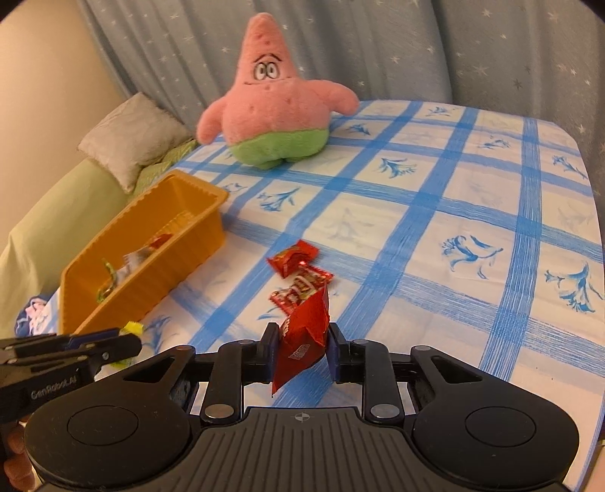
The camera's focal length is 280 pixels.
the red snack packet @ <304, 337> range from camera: 13 centimetres
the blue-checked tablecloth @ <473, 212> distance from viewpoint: 25 centimetres
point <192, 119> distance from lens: 109 centimetres
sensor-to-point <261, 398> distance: 20 centimetres
